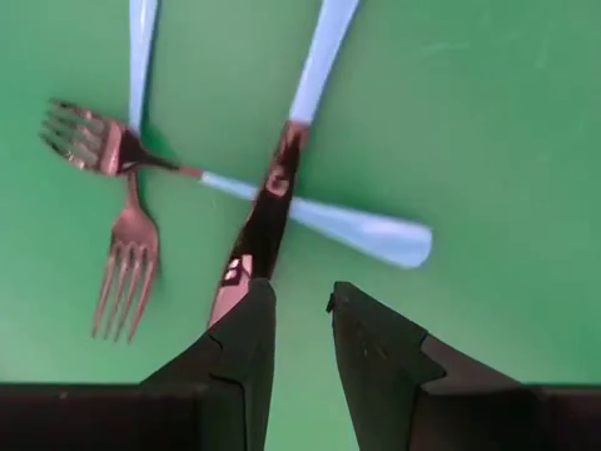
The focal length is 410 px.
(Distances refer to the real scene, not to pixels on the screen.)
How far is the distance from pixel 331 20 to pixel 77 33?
10.4 cm

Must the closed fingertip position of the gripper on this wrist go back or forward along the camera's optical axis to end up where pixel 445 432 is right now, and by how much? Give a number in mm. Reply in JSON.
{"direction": "back", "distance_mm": 56}

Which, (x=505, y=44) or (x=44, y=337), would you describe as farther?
(x=44, y=337)

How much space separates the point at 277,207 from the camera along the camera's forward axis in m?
0.155

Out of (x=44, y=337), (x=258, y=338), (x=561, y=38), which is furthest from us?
(x=44, y=337)

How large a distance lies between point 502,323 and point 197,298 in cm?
12.7

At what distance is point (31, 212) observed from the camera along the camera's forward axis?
0.174m

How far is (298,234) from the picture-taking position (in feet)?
0.551

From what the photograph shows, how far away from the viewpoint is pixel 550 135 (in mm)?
156

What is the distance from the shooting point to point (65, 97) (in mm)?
165

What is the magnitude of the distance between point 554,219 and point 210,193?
0.443 feet

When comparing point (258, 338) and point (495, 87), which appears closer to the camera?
point (258, 338)

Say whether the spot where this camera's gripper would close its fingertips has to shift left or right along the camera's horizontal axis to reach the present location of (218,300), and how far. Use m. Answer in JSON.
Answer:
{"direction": "left", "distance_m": 0.036}

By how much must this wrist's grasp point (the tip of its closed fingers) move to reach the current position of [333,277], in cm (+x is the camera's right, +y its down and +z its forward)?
(1.1, 0.2, 6.0)

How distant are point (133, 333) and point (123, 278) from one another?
0.087 ft

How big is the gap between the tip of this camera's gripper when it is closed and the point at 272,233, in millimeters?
51

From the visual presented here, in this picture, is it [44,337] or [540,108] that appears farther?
[44,337]

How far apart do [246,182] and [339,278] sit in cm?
5.6

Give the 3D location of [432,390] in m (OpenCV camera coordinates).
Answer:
(0.018, 0.023, 0.057)

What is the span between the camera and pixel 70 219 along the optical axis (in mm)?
173

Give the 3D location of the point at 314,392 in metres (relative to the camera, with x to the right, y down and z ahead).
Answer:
(0.006, 0.074, 0.179)

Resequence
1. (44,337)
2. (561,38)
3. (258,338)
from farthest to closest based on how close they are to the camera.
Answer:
(44,337) > (561,38) > (258,338)

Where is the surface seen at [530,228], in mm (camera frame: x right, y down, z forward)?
(88, 1, 162)

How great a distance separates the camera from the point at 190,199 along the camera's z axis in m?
0.168

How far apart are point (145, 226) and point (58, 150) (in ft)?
0.160

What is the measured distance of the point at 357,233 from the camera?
16.2 centimetres

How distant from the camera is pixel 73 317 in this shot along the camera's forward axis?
7.12 inches
